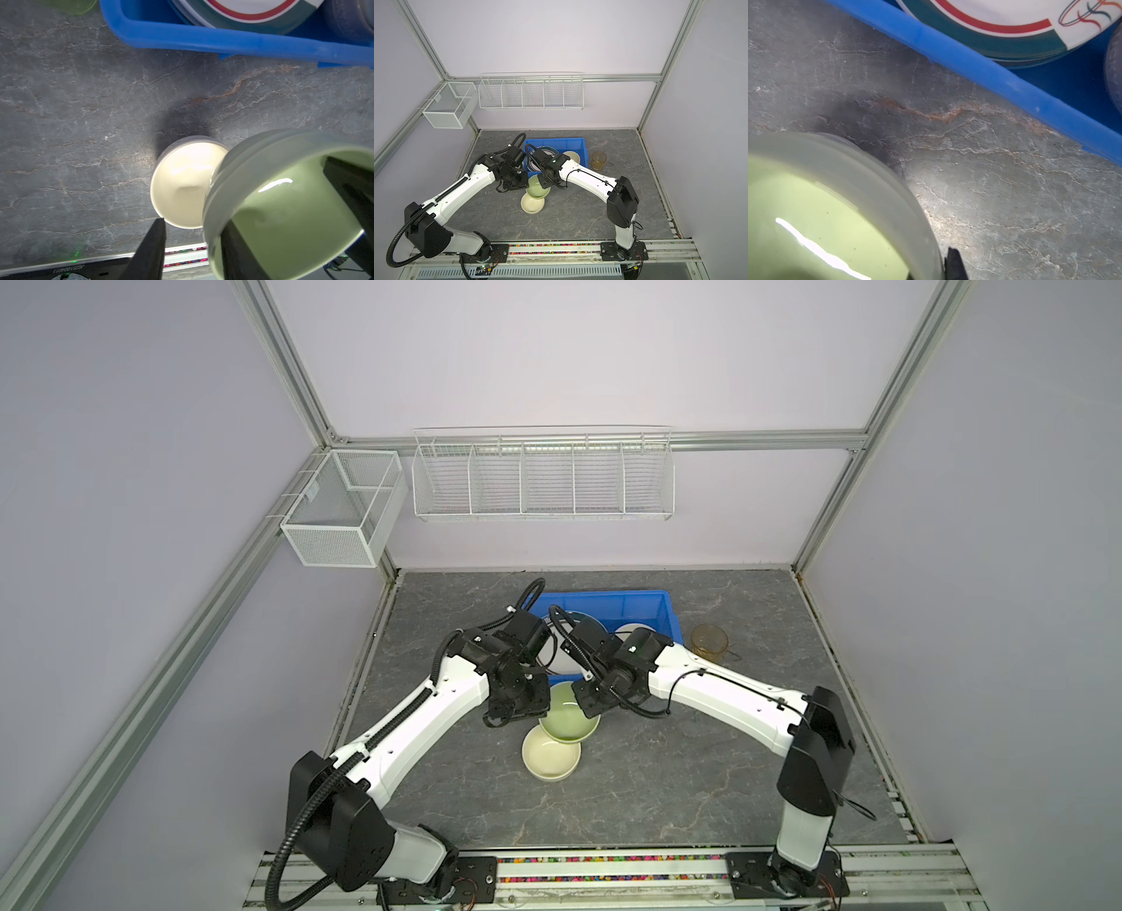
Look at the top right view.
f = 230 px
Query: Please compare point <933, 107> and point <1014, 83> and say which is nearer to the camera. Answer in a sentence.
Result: Of the two, point <933, 107> and point <1014, 83>, the one nearest the camera is point <1014, 83>.
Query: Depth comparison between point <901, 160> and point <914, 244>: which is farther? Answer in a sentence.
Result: Given point <901, 160> and point <914, 244>, the farther one from the lens is point <901, 160>.
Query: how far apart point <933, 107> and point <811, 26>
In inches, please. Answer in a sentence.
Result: Point <811, 26> lies at a distance from point <933, 107> of about 5.3 inches.
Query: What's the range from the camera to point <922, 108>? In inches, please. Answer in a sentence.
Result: From the viewpoint of this photo, point <922, 108> is 8.7 inches away.
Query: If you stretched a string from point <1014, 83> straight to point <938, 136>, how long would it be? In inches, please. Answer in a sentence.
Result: The actual distance between point <1014, 83> and point <938, 136> is close to 4.6 inches.
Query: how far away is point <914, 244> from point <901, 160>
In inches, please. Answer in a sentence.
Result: The actual distance between point <901, 160> and point <914, 244> is close to 6.4 inches.
